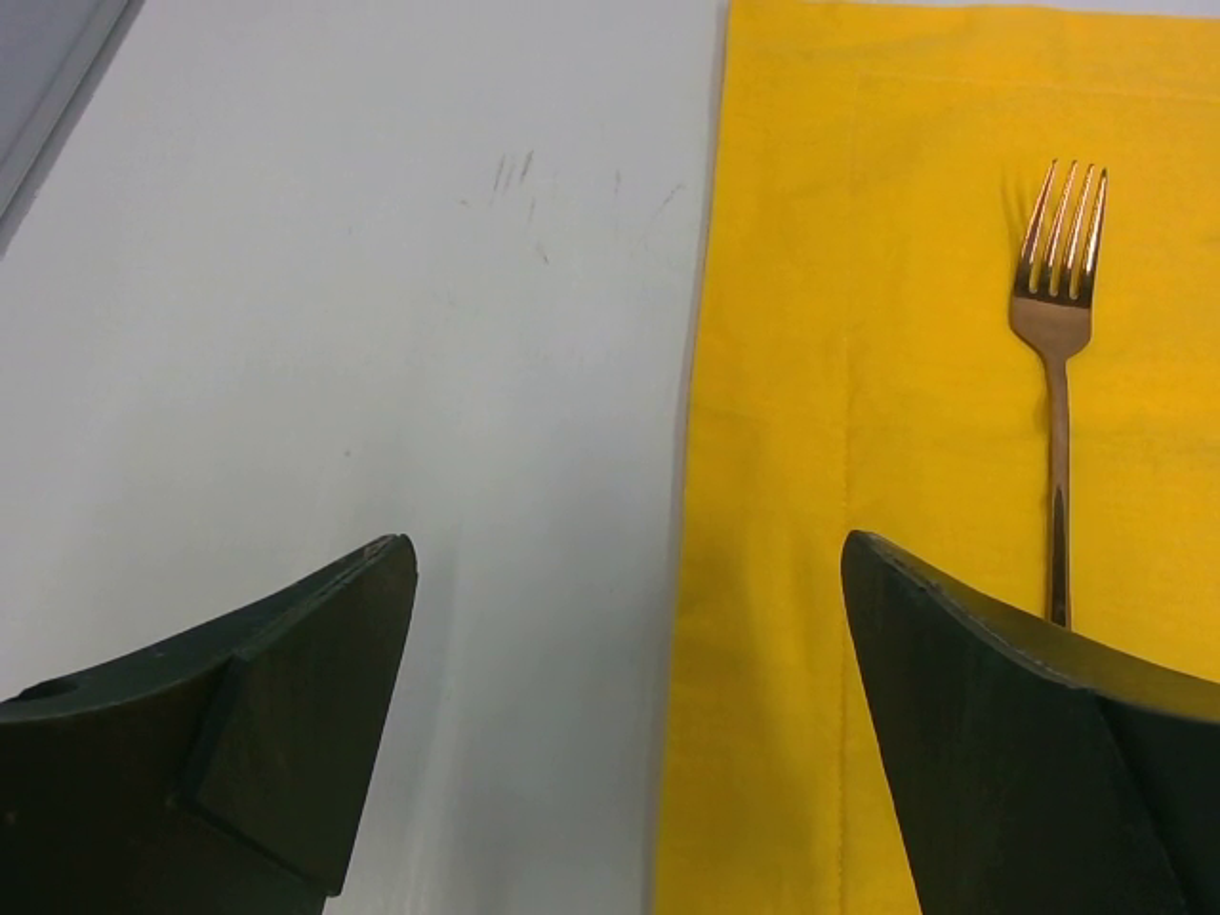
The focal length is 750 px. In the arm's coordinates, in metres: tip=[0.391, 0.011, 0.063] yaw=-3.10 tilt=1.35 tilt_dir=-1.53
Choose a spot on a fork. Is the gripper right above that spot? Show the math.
Fork: pixel (1053, 286)
Going straight down, the gripper lands at: (626, 618)
Offset right in the image ~ 0.131 m
Offset up in the image ~ 0.100 m
Image right, in the arm's axes = (cos(yaw), sin(yaw)) = (cos(-3.10), sin(-3.10)) = (-0.999, -0.042)
Image up, in the arm's axes = (-sin(yaw), cos(yaw)) = (0.042, -0.999)
Move = offset right * image right + offset up * image up = 0.131 * (-0.999, -0.042) + 0.100 * (0.042, -0.999) = (-0.127, -0.105) m
Goal = tip + move = (0.391, 0.011) + (-0.127, -0.105) = (0.264, -0.094) m
Distance to move = sqrt((-0.127)**2 + (-0.105)**2) = 0.165 m
Lined up (within 0.02 m)? 0.165 >= 0.02, so no
